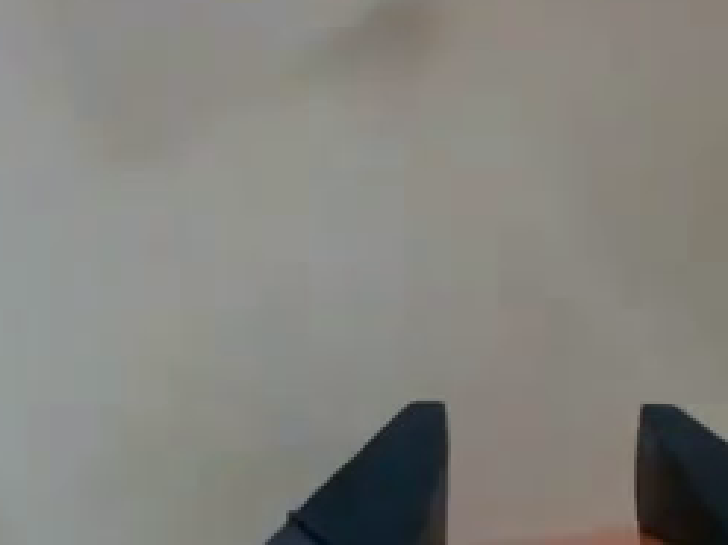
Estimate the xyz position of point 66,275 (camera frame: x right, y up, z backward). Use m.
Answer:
(-0.043, 0.000, -0.143)

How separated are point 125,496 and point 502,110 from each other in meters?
0.077

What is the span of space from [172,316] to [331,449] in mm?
30

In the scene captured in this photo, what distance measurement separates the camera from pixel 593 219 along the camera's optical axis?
5.17 inches

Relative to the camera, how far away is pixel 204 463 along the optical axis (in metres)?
0.139

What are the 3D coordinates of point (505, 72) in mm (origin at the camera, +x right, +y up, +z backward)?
(20, 28, -134)

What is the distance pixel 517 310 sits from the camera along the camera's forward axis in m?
0.133

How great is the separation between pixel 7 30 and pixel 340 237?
2.29 inches

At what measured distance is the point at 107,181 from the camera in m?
0.143

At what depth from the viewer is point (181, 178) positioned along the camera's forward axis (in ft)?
0.463

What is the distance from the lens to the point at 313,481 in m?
0.137

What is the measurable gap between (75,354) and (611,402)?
0.077 metres

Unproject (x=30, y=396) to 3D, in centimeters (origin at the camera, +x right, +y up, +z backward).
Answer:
(-4.8, -1.8, -14.4)

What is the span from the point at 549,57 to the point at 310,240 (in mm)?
42

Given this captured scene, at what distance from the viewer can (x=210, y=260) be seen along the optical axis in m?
0.140

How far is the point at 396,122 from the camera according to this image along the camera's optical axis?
5.36 inches

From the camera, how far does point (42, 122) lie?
145 mm

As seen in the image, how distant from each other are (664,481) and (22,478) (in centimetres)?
9.7
